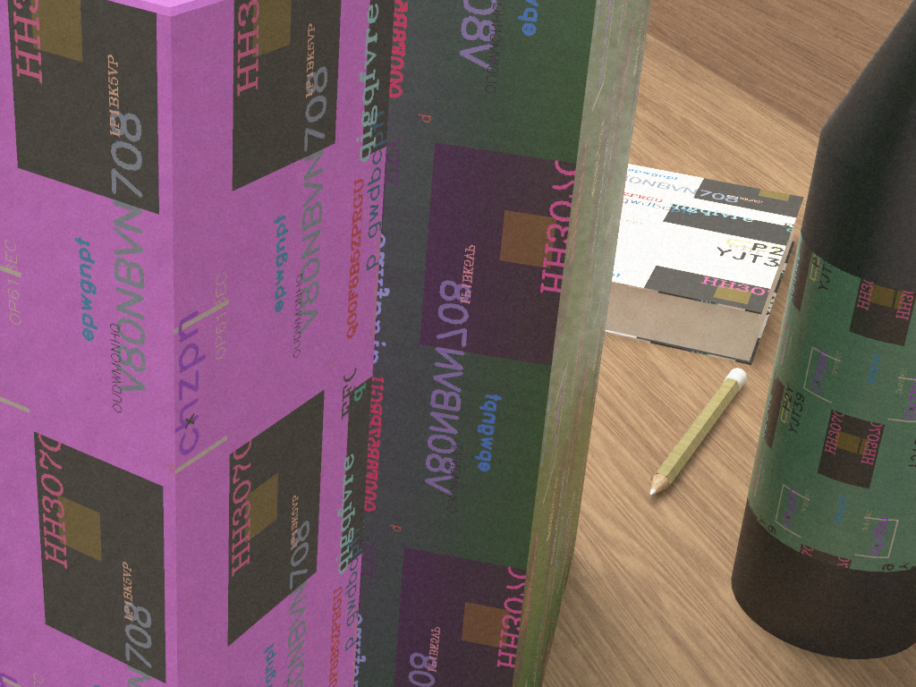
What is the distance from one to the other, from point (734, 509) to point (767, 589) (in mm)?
81

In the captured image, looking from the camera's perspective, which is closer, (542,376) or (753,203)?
(542,376)

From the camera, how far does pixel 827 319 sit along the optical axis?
51.0cm

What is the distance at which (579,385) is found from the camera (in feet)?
1.499

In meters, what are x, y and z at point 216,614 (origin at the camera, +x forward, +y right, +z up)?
(0.234, -0.037, -0.042)

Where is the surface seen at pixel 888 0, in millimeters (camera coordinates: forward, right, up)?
(5288, 1511, 1203)

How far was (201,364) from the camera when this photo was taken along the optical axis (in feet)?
0.689

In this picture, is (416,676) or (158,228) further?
(416,676)

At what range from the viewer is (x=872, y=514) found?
529 millimetres

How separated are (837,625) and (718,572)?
2.41 inches

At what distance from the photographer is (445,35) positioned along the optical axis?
31.3cm

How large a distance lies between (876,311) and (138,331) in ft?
1.127

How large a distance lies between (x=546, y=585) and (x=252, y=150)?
276 mm

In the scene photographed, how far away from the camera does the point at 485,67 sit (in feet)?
1.033

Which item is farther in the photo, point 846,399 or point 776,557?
point 776,557

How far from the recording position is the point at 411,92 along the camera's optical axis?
0.321 meters

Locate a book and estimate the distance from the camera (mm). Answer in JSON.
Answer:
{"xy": [699, 262], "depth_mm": 795}

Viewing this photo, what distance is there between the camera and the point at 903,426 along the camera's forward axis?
0.512 m
